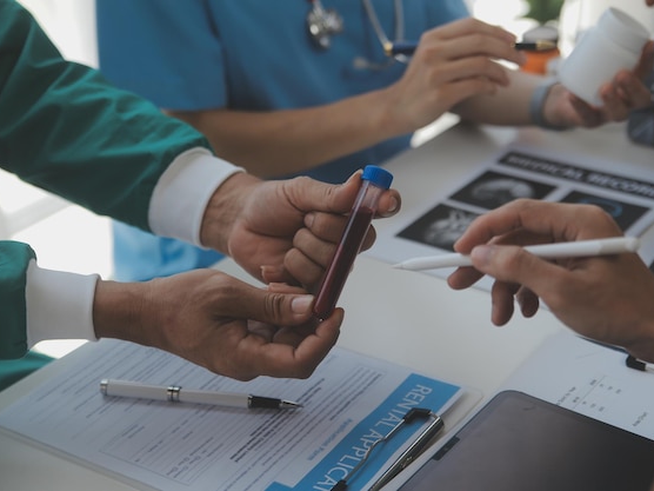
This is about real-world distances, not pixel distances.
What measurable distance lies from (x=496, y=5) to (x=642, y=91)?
1.42 m

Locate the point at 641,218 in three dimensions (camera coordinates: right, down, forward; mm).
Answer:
(395, -34, 1099)

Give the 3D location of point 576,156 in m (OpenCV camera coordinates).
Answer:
(0.36, -0.13, 1.27)

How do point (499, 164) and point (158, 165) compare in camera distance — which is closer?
point (158, 165)

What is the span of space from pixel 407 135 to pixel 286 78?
0.87 feet

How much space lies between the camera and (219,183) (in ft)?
3.32

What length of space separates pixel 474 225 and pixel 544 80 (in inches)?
26.4

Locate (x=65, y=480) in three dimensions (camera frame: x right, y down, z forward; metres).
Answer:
(-0.22, 0.20, 0.75)

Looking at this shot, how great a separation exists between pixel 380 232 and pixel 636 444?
1.52 ft

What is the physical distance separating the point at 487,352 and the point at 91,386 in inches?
15.4

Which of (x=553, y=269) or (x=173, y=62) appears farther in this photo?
(x=173, y=62)

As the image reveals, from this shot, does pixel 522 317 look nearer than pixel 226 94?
Yes

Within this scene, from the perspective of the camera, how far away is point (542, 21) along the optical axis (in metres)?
1.80

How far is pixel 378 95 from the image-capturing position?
1.25 metres

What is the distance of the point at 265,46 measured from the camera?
1270 mm

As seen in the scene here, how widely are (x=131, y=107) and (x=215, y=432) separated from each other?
1.43 feet

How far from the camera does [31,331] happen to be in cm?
83

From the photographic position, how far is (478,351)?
880 mm

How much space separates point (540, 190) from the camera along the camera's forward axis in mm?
1170

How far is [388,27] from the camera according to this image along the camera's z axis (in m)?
1.39

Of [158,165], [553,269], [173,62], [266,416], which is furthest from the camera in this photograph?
[173,62]

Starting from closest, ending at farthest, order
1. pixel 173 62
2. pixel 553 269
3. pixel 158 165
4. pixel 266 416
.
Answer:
pixel 553 269 → pixel 266 416 → pixel 158 165 → pixel 173 62

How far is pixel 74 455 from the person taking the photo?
0.77 m
